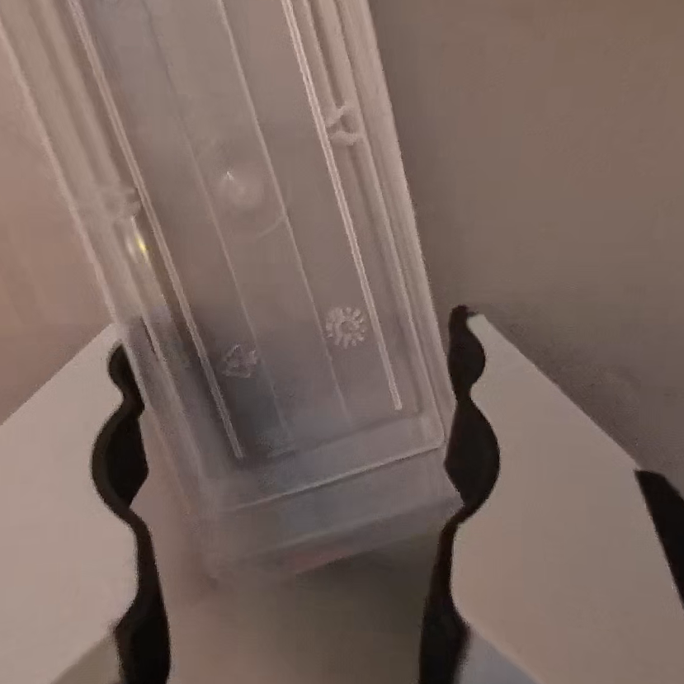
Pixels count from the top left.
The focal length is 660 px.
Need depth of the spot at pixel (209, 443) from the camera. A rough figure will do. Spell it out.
fifteen centimetres
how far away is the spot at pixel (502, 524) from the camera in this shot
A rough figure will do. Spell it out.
eight centimetres
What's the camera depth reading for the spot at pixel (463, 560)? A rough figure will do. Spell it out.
eight centimetres
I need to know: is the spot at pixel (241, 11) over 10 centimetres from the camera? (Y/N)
Y
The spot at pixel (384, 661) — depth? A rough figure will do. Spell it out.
eighteen centimetres
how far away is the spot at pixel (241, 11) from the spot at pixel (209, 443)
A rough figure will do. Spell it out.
nine centimetres
